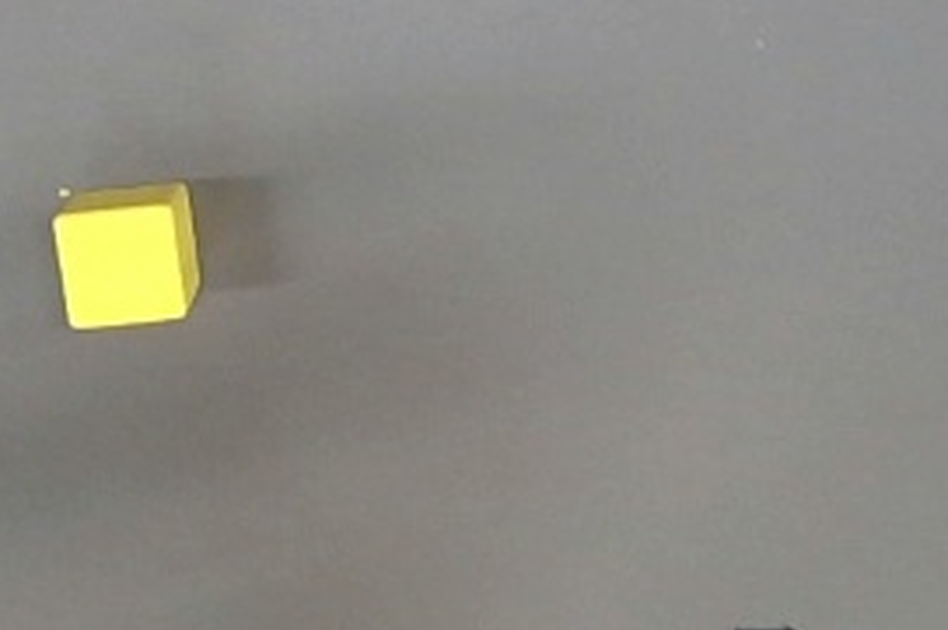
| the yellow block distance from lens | 55.1 centimetres. |
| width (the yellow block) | 5.4 centimetres. |
